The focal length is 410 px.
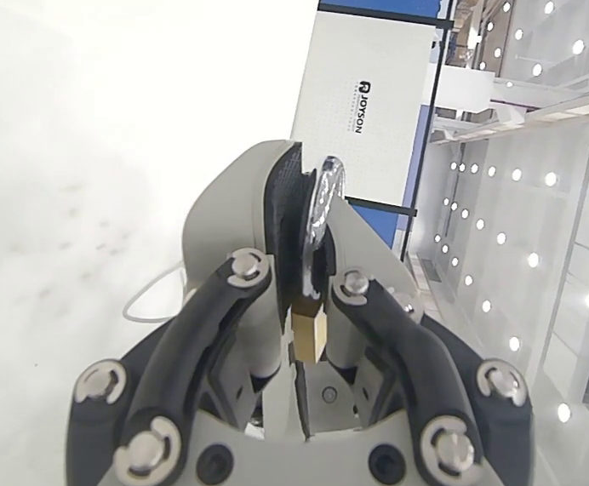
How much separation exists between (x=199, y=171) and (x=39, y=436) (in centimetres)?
21.6

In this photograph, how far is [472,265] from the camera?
6587mm

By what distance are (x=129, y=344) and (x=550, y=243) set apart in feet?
19.206

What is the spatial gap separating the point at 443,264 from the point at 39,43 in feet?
23.341

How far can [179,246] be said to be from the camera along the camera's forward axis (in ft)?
1.195

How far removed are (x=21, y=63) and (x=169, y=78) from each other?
4.62 inches

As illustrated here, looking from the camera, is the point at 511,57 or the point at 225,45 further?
the point at 511,57

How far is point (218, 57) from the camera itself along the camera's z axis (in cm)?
32.7

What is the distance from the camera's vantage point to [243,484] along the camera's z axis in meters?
0.064

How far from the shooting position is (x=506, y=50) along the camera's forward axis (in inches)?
221.26

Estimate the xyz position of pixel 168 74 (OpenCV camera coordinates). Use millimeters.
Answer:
(-85, -113, 262)

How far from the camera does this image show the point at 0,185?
0.555 feet

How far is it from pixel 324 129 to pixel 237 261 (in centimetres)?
265.1

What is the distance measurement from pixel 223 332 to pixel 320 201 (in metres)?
0.050

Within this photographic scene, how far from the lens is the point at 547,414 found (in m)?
4.881

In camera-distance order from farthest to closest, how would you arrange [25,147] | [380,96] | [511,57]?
[511,57] → [380,96] → [25,147]

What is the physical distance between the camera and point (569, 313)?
4.733m

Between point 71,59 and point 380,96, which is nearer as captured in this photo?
point 71,59

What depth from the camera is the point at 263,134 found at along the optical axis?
1.696 ft

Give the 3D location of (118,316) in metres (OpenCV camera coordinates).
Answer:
(-0.125, 0.051, 0.300)

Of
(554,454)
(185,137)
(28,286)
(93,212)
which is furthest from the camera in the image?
(554,454)

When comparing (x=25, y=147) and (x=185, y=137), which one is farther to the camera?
(x=185, y=137)

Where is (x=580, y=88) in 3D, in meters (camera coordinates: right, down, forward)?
(3.403, -1.796, 4.401)
